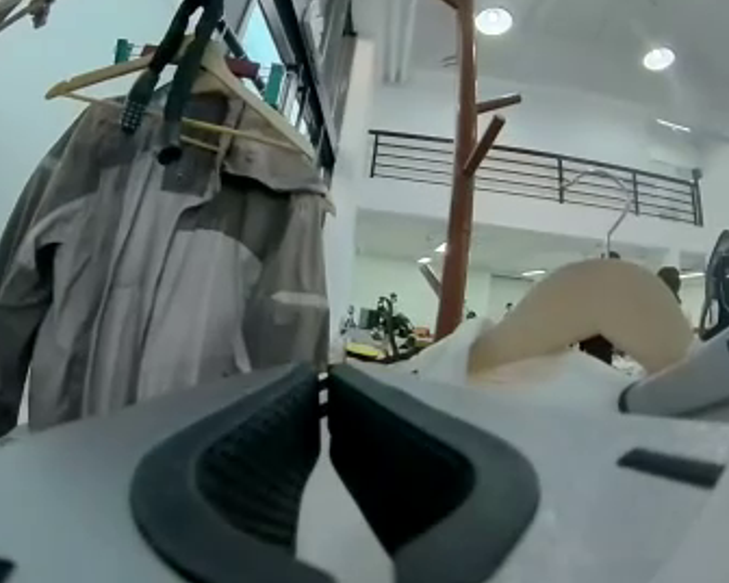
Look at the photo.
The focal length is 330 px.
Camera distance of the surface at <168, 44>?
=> 326 mm.
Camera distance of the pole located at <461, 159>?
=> 420 mm.
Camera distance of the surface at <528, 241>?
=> 4768 mm.
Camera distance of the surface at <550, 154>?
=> 4396 mm.
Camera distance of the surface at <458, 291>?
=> 426 mm.
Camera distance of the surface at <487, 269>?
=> 5500 mm.
